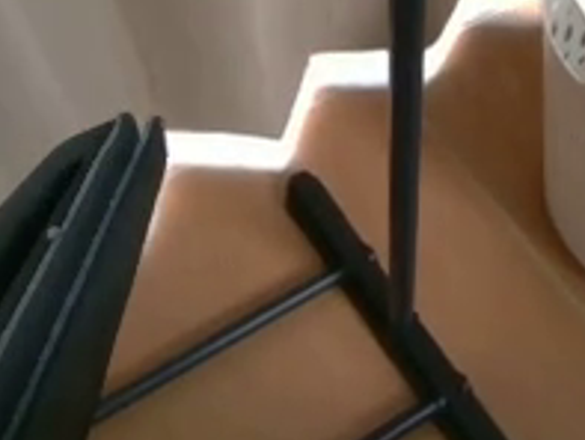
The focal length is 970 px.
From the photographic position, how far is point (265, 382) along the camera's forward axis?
0.938 metres

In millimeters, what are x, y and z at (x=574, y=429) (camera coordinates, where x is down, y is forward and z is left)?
(195, 883, -263)

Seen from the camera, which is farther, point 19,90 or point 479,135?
point 479,135

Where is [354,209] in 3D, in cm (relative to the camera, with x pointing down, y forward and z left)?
(-1.2, 103.8, -6.9)

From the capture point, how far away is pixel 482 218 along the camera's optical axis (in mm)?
1016

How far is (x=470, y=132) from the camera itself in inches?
42.54

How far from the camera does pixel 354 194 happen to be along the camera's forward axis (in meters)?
1.048

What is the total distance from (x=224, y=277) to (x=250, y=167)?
137 mm

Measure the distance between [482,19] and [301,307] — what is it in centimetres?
44.4

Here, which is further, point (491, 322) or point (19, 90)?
point (491, 322)

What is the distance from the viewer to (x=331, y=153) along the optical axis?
3.551 ft

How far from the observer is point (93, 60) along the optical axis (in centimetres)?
85.6

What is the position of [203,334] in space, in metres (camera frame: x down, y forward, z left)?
(0.110, 0.974, 0.083)

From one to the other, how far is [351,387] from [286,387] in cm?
6.1

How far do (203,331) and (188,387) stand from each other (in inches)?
2.37

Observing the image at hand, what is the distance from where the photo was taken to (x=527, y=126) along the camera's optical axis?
1.077 m

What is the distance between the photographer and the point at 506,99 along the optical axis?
1103 mm

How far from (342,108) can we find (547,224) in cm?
27.4

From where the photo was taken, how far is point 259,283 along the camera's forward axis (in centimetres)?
99.7

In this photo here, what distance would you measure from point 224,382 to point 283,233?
17.1 cm
